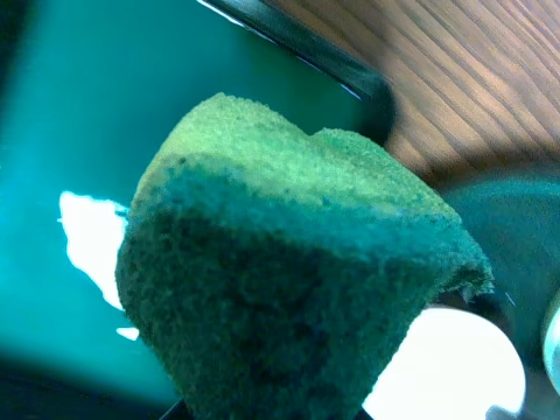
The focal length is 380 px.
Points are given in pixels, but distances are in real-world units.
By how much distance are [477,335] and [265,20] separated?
26.2cm

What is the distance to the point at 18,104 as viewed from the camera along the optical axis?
190mm

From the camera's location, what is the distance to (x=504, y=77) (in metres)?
0.233

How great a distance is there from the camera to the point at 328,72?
206mm

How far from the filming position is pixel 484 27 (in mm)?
221

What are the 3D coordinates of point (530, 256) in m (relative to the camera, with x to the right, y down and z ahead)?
(0.181, 0.033, 0.277)

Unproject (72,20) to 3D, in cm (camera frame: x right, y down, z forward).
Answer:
(-10.2, -9.3, 18.2)

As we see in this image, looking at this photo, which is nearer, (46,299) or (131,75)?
(131,75)

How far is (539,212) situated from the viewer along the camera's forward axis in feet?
0.870

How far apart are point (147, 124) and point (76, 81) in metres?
0.040

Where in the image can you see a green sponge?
(289,268)

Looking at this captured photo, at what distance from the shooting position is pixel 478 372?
11.81 inches

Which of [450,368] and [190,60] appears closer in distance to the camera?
[190,60]

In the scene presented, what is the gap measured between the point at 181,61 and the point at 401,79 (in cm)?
12.6

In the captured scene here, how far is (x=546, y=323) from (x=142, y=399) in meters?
0.312

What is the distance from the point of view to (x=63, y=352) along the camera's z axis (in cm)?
24.1

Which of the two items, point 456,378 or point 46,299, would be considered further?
point 456,378

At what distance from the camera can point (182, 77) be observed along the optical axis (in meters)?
0.200
